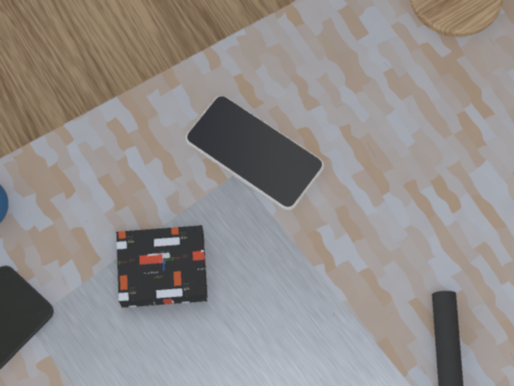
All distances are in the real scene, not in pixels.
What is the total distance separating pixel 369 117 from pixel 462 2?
17.2 centimetres

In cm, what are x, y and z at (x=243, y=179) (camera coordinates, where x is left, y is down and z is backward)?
(1.4, -1.4, -124.1)

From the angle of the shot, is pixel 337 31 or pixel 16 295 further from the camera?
pixel 337 31

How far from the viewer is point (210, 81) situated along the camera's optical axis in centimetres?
129.0

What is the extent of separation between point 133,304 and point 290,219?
188mm

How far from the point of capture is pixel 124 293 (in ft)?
3.864

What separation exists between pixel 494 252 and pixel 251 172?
269mm

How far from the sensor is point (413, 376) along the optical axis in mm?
1173

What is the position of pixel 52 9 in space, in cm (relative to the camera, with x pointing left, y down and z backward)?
(36.8, -33.0, -209.1)

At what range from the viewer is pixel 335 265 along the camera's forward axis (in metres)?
1.214

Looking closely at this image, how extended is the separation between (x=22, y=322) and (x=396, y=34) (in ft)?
1.697

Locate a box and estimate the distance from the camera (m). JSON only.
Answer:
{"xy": [161, 266], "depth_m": 1.187}

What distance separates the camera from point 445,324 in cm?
116.5

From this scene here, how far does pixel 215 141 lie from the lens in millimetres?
1256

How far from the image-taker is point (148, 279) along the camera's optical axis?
118.2cm

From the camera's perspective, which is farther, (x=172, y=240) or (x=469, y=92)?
(x=469, y=92)

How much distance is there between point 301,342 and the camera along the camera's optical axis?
1.186 m
